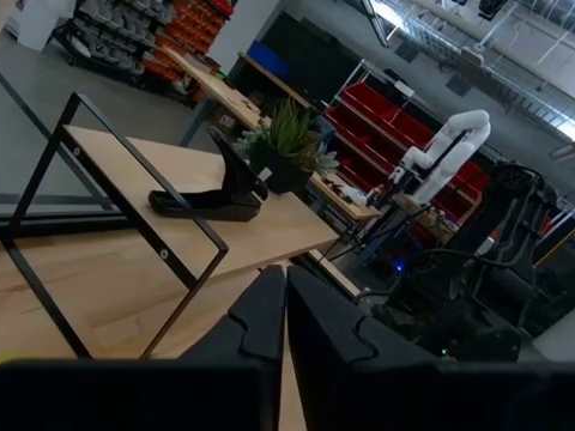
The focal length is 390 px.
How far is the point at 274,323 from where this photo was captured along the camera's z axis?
0.070 m

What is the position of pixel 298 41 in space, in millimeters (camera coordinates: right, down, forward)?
(114, -1888, 4229)

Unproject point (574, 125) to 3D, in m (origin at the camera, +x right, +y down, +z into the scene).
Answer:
(2.601, -0.824, 3.758)

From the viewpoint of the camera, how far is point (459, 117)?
90.66 inches

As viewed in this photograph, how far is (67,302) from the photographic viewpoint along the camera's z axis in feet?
1.186

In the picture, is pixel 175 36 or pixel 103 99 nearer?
pixel 103 99

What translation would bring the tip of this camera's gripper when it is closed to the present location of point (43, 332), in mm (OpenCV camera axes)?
(-213, 82, 208)

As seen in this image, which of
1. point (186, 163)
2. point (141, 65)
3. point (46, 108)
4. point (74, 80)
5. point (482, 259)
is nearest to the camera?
point (186, 163)

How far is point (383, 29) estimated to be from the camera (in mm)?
4185

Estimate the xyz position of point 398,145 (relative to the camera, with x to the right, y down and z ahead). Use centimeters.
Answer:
(98.6, -63.1, 359.5)

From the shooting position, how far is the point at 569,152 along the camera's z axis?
3770mm

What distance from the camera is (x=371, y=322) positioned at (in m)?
0.072

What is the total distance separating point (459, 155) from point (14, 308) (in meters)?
2.373

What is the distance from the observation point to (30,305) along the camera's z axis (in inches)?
13.03

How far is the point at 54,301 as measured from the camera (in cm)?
35.2

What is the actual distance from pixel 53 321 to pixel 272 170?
13.75 inches

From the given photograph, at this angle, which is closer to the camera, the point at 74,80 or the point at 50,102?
the point at 50,102

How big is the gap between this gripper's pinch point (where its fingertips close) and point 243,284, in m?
0.526

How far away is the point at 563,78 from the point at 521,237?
3818mm

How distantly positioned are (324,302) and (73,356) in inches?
12.79

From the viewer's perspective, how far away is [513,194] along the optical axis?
688 millimetres

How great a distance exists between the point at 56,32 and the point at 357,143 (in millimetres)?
2905

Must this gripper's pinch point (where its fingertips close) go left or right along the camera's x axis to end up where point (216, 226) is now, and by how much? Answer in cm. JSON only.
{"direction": "left", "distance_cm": 6.9}

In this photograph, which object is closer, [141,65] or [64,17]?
[64,17]

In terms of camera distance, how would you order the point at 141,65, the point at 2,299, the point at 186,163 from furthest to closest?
1. the point at 141,65
2. the point at 186,163
3. the point at 2,299

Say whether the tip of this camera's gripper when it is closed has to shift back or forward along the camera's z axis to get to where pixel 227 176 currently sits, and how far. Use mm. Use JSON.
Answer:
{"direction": "forward", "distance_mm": 272}

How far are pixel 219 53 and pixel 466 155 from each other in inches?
118.76
